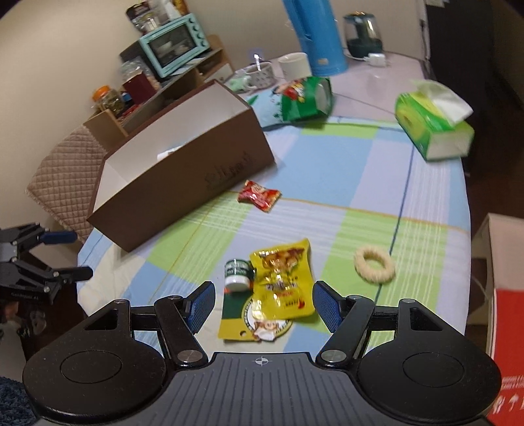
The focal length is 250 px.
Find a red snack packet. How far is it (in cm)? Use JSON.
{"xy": [259, 195], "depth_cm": 38.0}
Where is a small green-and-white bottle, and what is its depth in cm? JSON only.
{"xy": [237, 274], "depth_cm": 29.6}
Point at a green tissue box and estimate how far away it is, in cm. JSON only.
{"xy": [432, 131], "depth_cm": 27.7}
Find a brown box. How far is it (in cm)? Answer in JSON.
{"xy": [196, 177], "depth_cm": 38.7}
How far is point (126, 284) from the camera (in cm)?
38.8
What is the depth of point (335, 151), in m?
0.400
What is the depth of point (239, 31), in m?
1.131
